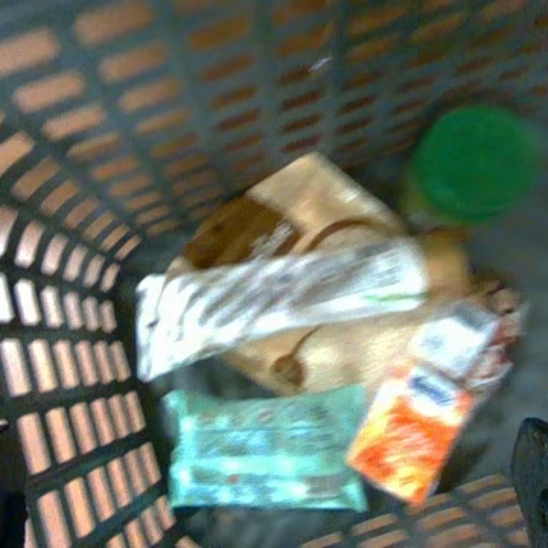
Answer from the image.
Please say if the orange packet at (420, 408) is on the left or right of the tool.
Right
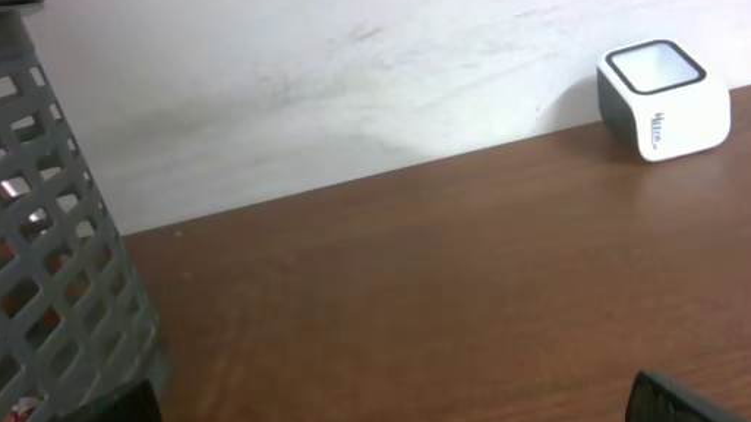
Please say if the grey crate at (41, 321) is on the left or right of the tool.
Left
